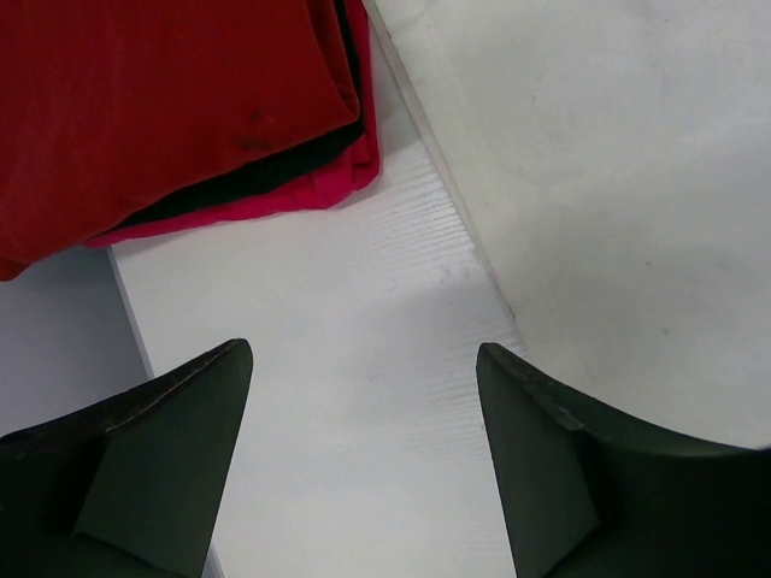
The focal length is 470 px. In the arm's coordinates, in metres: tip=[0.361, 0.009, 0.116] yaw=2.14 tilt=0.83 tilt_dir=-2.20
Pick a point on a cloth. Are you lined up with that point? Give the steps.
Cloth: pixel (129, 102)
Going straight down, the gripper lands at: (444, 307)
Gap right in the picture ≈ -0.110 m
Gap up in the picture ≈ 0.091 m
Picture right, in the arm's axes = (cos(yaw), sin(yaw)) = (cos(2.14), sin(2.14)) = (-0.539, 0.842)
Picture up, in the arm's axes = (-sin(yaw), cos(yaw)) = (-0.842, -0.539)
Move = gap right × picture right + gap up × picture up = -0.110 × (-0.539, 0.842) + 0.091 × (-0.842, -0.539) = (-0.017, -0.142) m
Goal = tip + move = (0.361, 0.009) + (-0.017, -0.142) = (0.344, -0.133) m
Length of the move = √((-0.017)² + (-0.142)²) = 0.143 m
Lined up (within 0.02 m)? 0.143 ≥ 0.02, so no
